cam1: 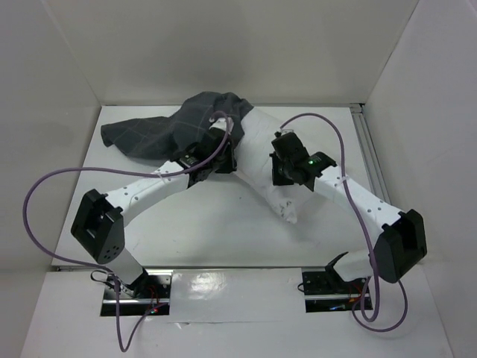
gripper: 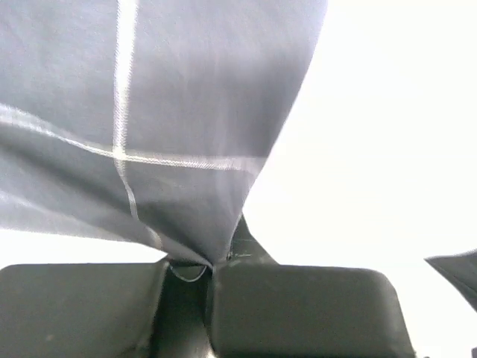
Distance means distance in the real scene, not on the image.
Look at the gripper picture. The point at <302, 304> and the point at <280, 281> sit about 0.3 centimetres from each other.
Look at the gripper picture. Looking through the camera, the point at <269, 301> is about 3.1 centimetres away.
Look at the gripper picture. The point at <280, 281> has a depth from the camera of 3.2 centimetres.
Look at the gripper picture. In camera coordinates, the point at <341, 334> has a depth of 2.9 centimetres.
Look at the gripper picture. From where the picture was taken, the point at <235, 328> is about 2.9 centimetres away.
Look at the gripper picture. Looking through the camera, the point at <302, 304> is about 3.1 centimetres away.
